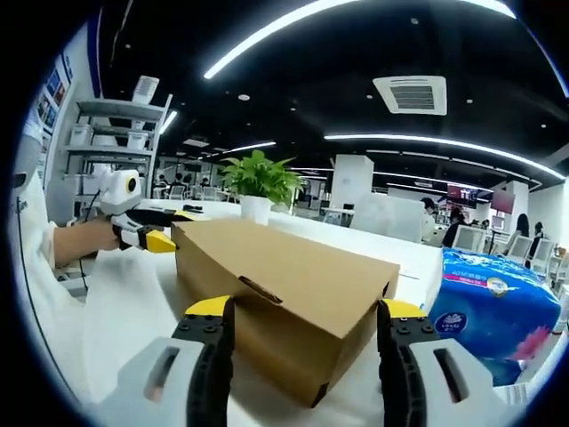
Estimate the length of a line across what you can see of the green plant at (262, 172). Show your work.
True size ≈ 18.0 cm
Endpoints: (257, 196), (266, 157)
Apparent size = sqrt((266 - 257)^2 + (196 - 157)^2) = 40 px
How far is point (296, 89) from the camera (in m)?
2.475
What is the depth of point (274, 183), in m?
0.810
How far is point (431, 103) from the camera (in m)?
1.729
